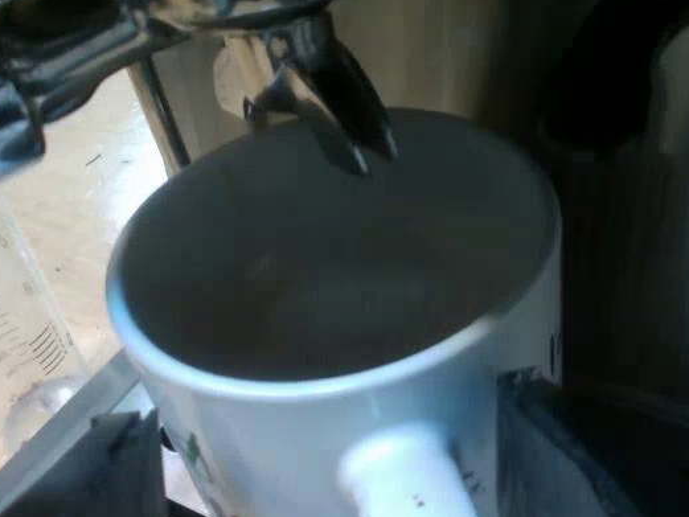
In camera coordinates, the spot at pixel (515, 480) has a depth of 10.9 centimetres.
The straight-line distance between the metal holder @ (335, 114) and the spot at pixel (515, 480) is 6.6 centimetres.
The distance between the camera and the metal holder @ (335, 114) comes out to 13.7 centimetres.
The camera sees the spot at pixel (290, 443) at a depth of 11.8 centimetres.
